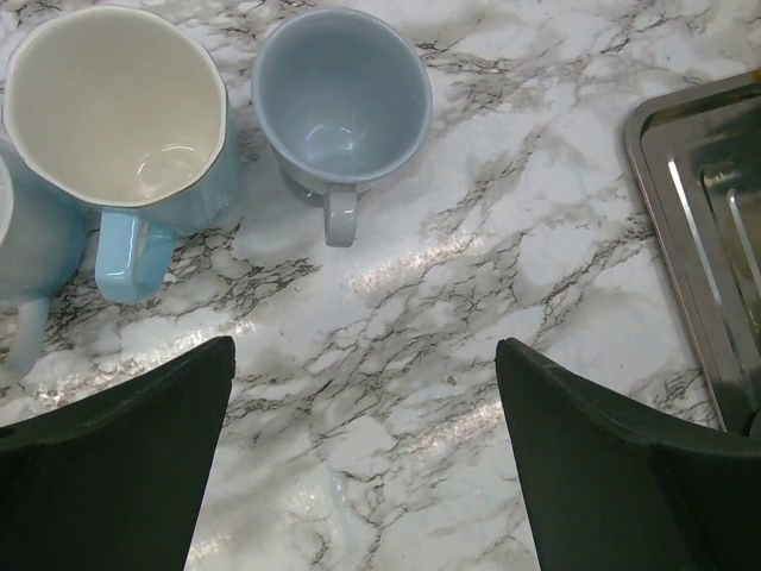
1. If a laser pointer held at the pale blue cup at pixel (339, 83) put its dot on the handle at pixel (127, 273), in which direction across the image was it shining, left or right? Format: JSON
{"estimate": "left"}
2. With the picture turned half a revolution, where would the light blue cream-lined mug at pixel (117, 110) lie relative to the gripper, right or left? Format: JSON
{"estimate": "right"}
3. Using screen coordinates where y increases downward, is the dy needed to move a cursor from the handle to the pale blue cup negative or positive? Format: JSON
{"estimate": "negative"}
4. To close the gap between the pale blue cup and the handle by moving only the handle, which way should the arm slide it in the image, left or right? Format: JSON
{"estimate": "right"}
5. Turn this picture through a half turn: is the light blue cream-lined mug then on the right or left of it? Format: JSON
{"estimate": "right"}
